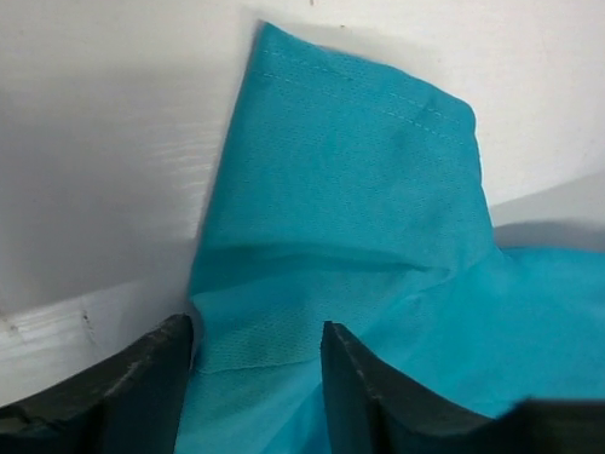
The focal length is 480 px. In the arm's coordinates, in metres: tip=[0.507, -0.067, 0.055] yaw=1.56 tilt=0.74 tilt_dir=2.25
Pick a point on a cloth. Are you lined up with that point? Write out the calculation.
Cloth: at (347, 217)
Spot straight below the gripper: (219, 302)
Error right in the picture ≈ 0.055 m
Error up in the picture ≈ 0.022 m
Picture right, in the arm's axes = (cos(yaw), sin(yaw)) = (cos(1.56), sin(1.56)) = (0.011, 1.000)
Picture up, in the arm's axes = (-sin(yaw), cos(yaw)) = (-1.000, 0.011)
Move = error right · picture right + error up · picture up = 0.055 · (0.011, 1.000) + 0.022 · (-1.000, 0.011) = (-0.021, 0.055) m
Target = tip + move = (0.507, -0.067) + (-0.021, 0.055) = (0.486, -0.012) m
Length of the move = √((-0.021)² + 0.055²) = 0.059 m
Lined up (within 0.02 m)? 0.059 ≥ 0.02, so no
